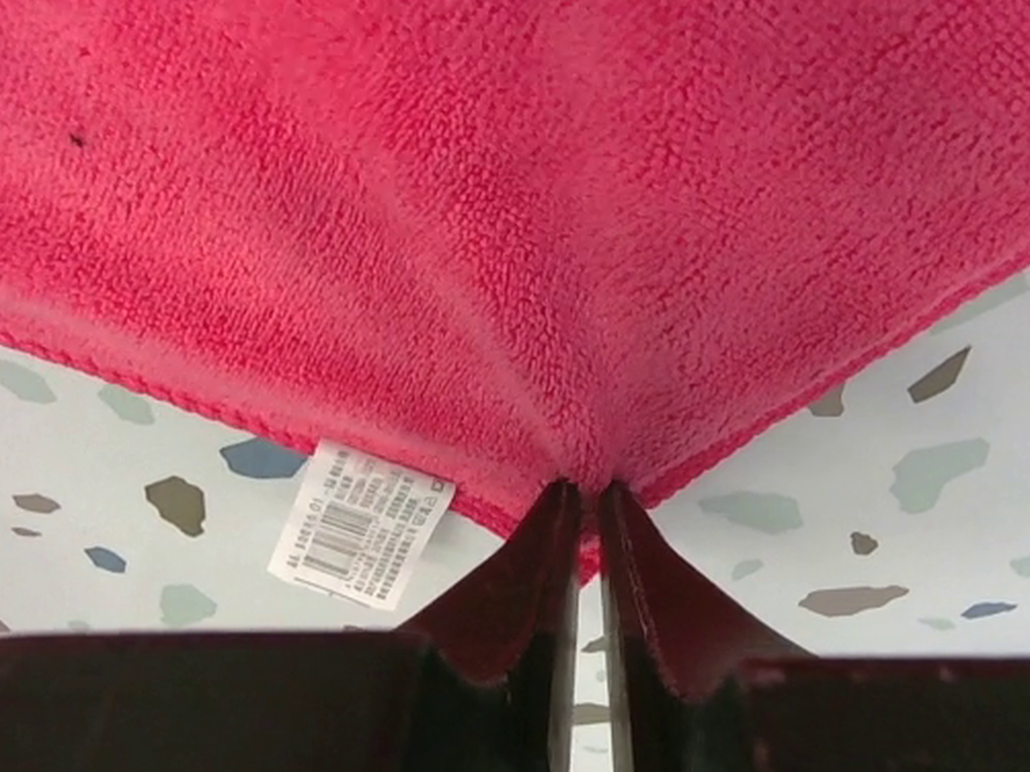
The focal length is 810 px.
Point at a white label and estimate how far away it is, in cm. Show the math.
Location: (362, 522)
Endpoints: (295, 503), (421, 551)
Apparent size = sqrt((421 - 295)**2 + (551 - 503)**2) = 135 px
Real size ~ 2.4 cm
Distance from the camera = focal length * real size / apparent size = 810 * 2.4 / 135 = 14.4 cm
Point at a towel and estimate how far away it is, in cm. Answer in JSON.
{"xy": [493, 189], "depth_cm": 10.3}
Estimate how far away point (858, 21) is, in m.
0.088
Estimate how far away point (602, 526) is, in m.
0.131
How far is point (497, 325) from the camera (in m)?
0.117
